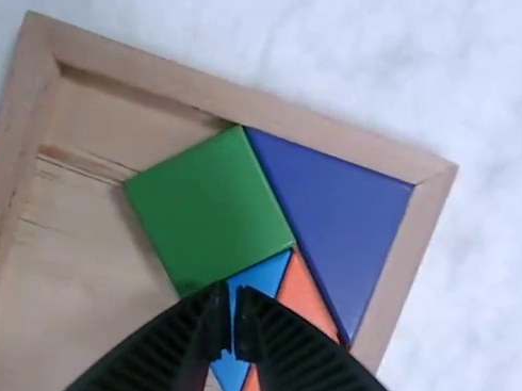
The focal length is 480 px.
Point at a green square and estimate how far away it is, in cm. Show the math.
Location: (208, 209)
Opposite edges: (180, 153), (238, 270)
Size in pixels = √((238 − 180)² + (270 − 153)²) = 131 px
True size ≈ 3.4 cm
Distance from the camera = focal length × true size / size in pixels = 480 × 3.4 / 131 = 12.5 cm
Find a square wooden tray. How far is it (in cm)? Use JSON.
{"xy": [59, 275], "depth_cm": 13.5}
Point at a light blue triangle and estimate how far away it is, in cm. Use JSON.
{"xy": [265, 277], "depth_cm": 12.8}
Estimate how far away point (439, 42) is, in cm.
13.0
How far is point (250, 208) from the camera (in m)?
0.126
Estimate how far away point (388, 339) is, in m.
0.132
